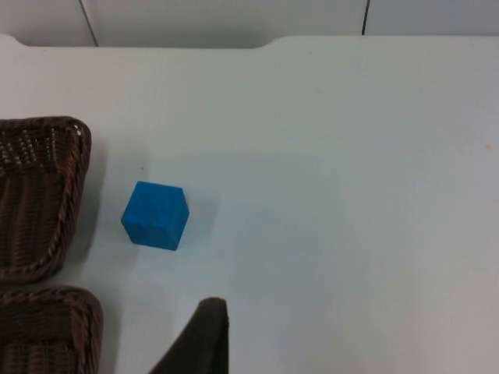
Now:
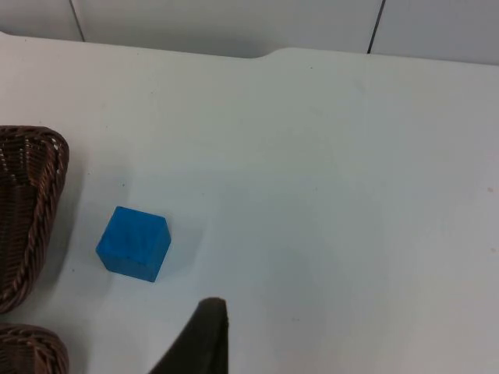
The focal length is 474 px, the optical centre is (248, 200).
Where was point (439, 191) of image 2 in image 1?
[439, 151]
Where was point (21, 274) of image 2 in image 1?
[55, 242]
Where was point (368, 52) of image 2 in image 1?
[362, 33]
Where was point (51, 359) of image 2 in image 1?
[87, 313]
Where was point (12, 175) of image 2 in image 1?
[41, 165]
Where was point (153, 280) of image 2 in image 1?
[175, 249]
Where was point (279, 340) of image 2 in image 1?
[295, 293]
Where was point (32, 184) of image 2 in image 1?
[59, 171]
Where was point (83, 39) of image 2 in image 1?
[97, 45]
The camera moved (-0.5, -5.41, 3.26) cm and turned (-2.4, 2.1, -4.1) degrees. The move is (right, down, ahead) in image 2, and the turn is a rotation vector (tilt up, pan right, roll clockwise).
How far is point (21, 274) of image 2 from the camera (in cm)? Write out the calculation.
Match in image 1: (55, 242)
Lens distortion: small
With the camera's turn undone = (55, 242) rotated by (2.4, -2.1, 4.1) degrees = (33, 208)
Parallax in y = 208 - 274 = -66 px
Pixels from centre = 208 - 200 = 8 px
Depth = (focal length * move down - pixels from centre * move ahead) / parallax = (474 * (-5.41) - 8 * 3.26) / (-66) = (-2564.34 - 26.08) / (-66) = -2590.42 / (-66) = 39.2 cm
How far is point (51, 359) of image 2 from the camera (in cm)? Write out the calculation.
Match in image 1: (87, 313)
Lens distortion: small
With the camera's turn undone = (87, 313) rotated by (2.4, -2.1, 4.1) degrees = (62, 281)
Parallax in y = 281 - 359 = -78 px
Pixels from centre = 281 - 200 = 81 px
Depth = (focal length * move down - pixels from centre * move ahead) / parallax = (474 * (-5.41) - 81 * 3.26) / (-78) = (-2564.34 - 264.06) / (-78) = -2828.4 / (-78) = 36.3 cm
